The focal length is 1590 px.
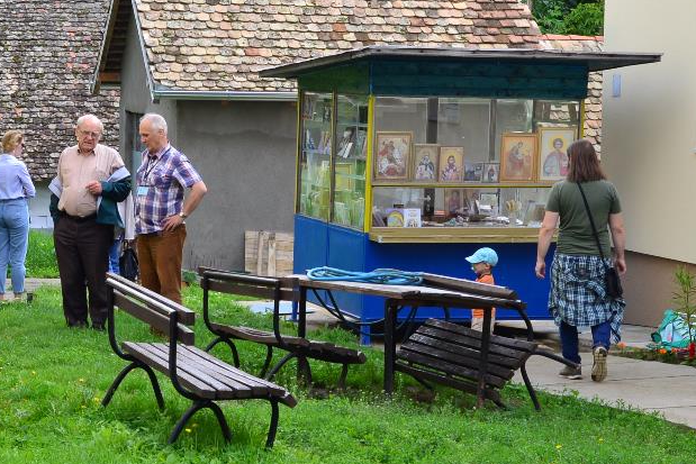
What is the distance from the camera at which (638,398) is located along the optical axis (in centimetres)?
1153

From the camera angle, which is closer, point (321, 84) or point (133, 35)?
point (321, 84)

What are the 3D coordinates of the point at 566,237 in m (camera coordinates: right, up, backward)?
(1.67, -0.04, -12.31)

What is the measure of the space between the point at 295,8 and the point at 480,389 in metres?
12.9

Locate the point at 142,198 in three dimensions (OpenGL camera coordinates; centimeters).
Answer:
(-173, 28, -1329)

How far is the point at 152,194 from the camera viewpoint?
13.2 metres

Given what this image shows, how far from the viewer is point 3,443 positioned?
8670 mm

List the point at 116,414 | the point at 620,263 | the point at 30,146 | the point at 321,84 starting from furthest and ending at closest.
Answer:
1. the point at 30,146
2. the point at 321,84
3. the point at 620,263
4. the point at 116,414

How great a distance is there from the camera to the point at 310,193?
16.0 m

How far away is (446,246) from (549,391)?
2.97 m

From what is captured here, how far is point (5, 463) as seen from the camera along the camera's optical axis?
7.97 m

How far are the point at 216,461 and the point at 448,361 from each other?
3153mm

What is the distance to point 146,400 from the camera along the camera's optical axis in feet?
31.9

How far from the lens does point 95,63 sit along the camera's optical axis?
119 feet

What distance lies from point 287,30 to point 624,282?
7425 mm

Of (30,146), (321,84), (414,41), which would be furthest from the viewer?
(30,146)

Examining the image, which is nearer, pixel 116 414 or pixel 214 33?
pixel 116 414

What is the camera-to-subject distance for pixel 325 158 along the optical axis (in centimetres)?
1553

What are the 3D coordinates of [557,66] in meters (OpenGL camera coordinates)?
(1.90, 1.50, -14.62)

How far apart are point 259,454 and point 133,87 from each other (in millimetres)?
17741

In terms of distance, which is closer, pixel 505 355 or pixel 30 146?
pixel 505 355

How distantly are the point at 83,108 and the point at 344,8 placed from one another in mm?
14153

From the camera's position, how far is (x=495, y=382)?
10623mm
